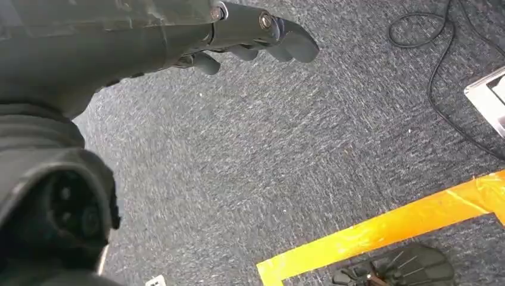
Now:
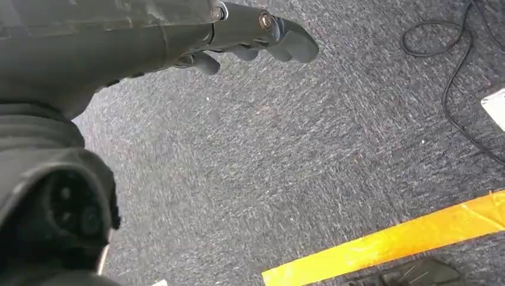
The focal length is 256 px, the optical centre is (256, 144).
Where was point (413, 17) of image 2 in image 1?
[399, 9]
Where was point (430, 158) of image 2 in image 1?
[416, 147]
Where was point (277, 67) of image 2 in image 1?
[268, 62]
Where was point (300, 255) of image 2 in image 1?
[293, 245]
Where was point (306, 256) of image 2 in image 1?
[299, 246]
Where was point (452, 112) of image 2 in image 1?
[437, 101]
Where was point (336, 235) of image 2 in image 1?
[328, 225]
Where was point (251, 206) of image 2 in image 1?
[245, 199]
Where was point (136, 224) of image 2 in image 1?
[132, 221]
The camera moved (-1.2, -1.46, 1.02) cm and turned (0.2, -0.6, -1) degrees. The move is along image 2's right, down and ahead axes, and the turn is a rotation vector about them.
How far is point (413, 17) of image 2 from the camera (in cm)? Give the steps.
In image 1: (399, 9)
Lens distortion: small
Without the rotation = (399, 9) rotated by (-0.2, 0.6, 1) degrees = (405, 12)
Disparity in x = 405 - 413 = -8 px, too small to triangulate
Depth ≈ 51.3 cm
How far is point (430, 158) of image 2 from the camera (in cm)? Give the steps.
In image 1: (416, 147)
Lens distortion: small
Without the rotation = (416, 147) rotated by (-0.2, 0.6, 1) degrees = (420, 151)
Disparity in x = 420 - 430 = -10 px
Pixels from centre = 420 - 256 = 164 px
Depth = (focal length · move right - pixels from centre · move ahead) / disparity = (256 · (-1.2) - 164 · 1.02) / (-10) = (-307.2 - 167.28) / (-10) = -474.48 / (-10) = 47.4 cm
